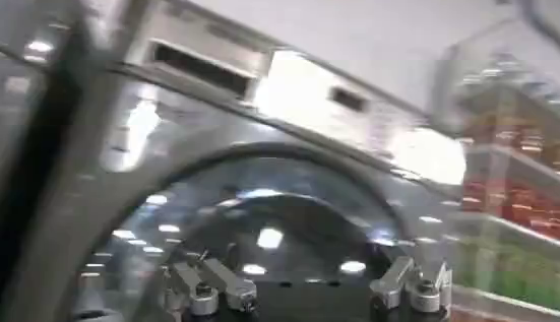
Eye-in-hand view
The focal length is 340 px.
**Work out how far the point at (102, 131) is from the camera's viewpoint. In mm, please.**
444 mm

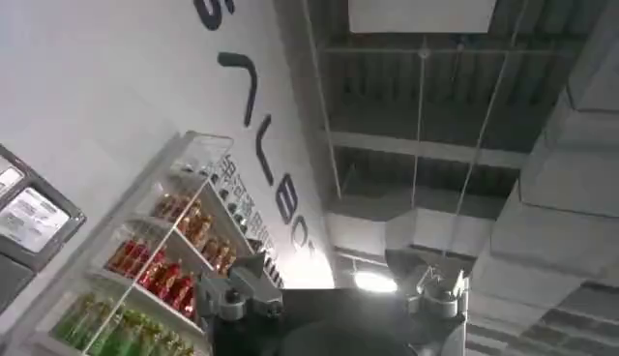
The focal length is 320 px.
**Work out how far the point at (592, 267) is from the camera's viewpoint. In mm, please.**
3713 mm

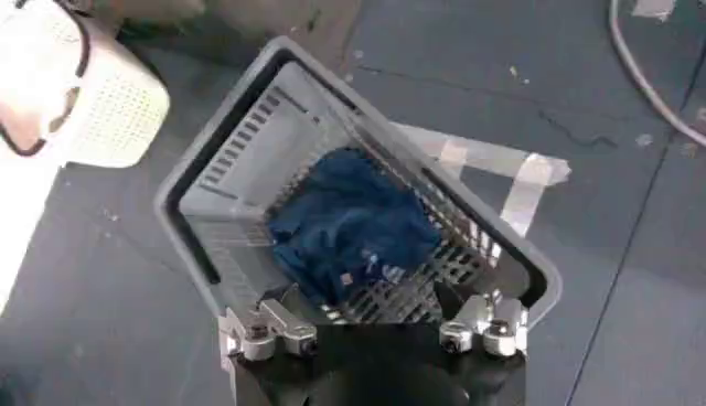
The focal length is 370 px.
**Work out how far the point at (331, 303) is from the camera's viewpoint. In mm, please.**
520 mm

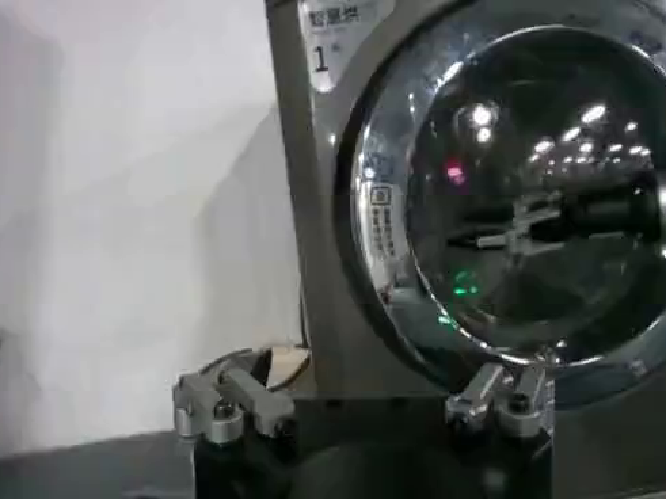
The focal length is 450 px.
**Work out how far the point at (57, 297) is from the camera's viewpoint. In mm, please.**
1303 mm

